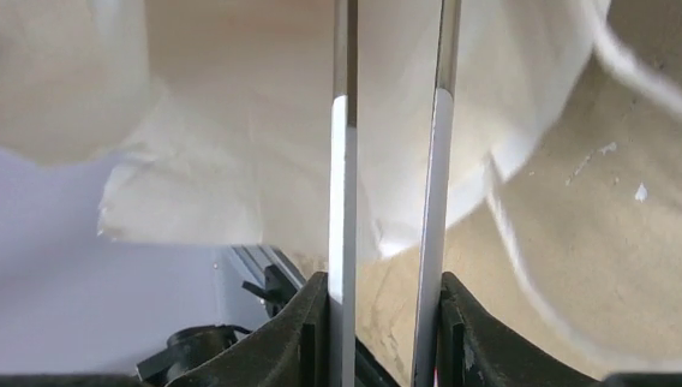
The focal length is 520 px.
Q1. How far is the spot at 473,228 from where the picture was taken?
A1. 278 mm

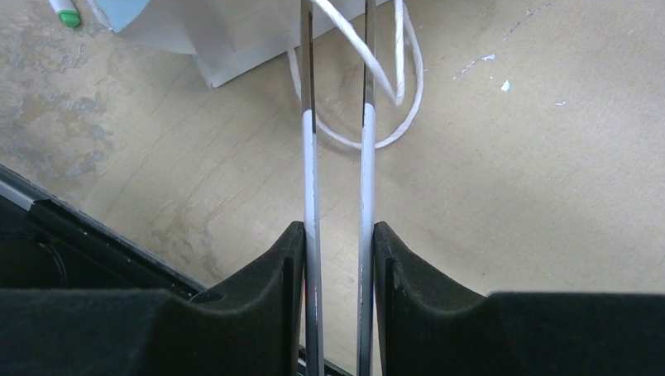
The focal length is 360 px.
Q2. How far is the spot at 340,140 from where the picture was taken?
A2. 247 mm

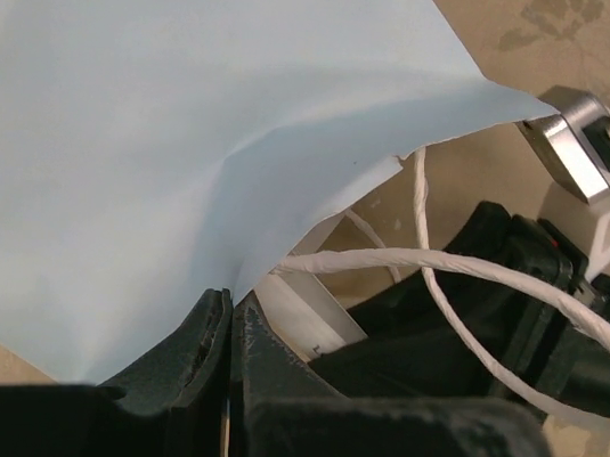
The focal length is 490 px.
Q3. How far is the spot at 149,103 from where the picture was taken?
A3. 221 mm

